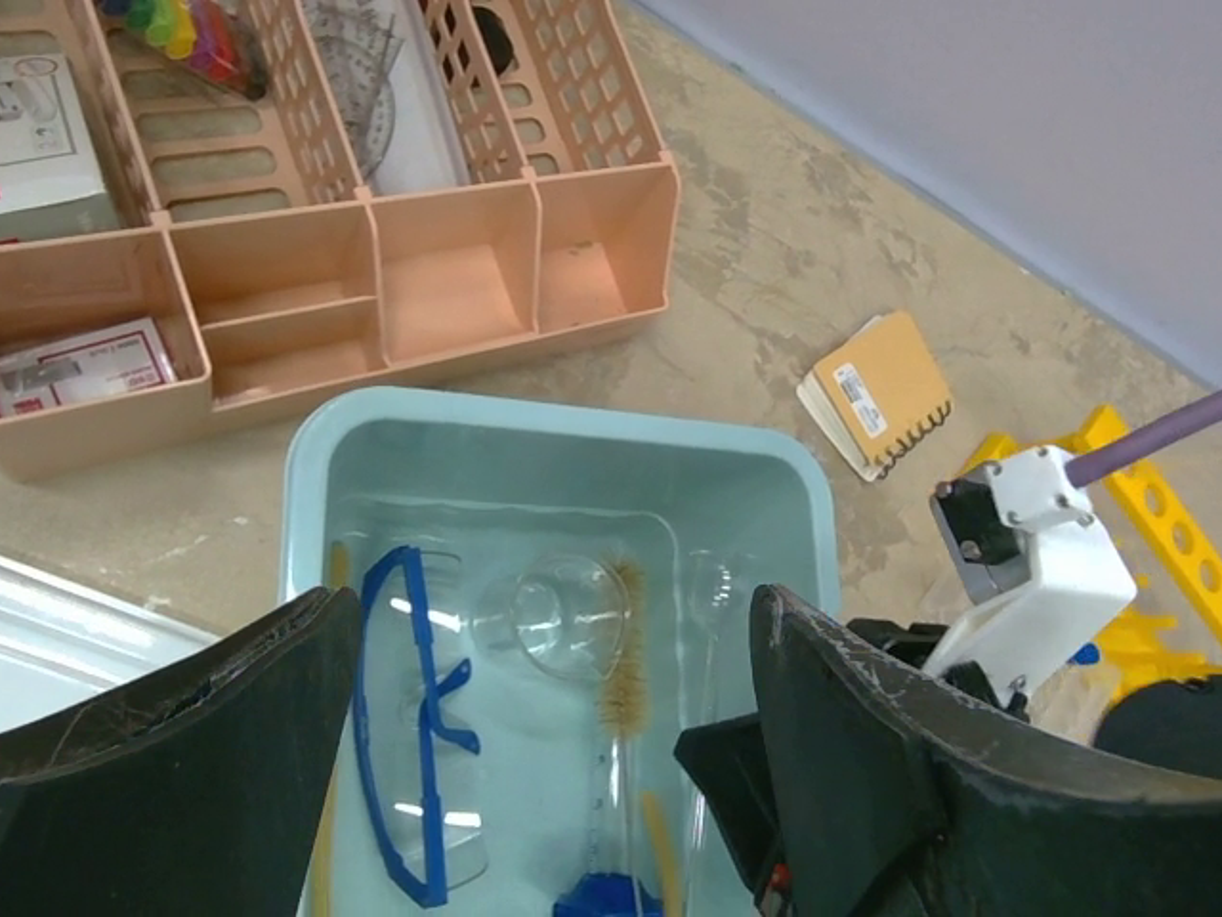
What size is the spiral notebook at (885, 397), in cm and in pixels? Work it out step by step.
Physical size ≈ 8.4 cm
Edge pixels: (844, 344), (919, 440)
Size in pixels = √((919 − 844)² + (440 − 344)²) = 122 px
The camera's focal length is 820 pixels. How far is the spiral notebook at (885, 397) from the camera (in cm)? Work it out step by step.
Depth = focal length × physical size ÷ size in pixels = 820 × 8.4 ÷ 122 = 56.5 cm
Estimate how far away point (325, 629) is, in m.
0.13
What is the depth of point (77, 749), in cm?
7.5
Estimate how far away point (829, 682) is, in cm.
10.0
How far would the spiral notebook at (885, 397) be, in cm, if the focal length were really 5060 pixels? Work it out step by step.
Depth = focal length × physical size ÷ size in pixels = 5060 × 8.4 ÷ 122 = 348.4 cm
